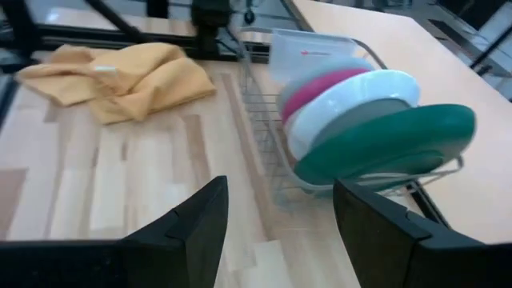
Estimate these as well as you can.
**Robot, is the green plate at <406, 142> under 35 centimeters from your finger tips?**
Yes.

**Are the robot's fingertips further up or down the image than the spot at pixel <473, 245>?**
The robot's fingertips are further up in the image.

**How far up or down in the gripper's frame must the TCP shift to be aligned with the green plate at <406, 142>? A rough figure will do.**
Go 4 centimeters down.

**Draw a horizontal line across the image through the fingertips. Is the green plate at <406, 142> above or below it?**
In the image, the green plate at <406, 142> is above the fingertips.

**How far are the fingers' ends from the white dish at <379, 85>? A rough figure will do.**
My estimate: 31 centimeters.

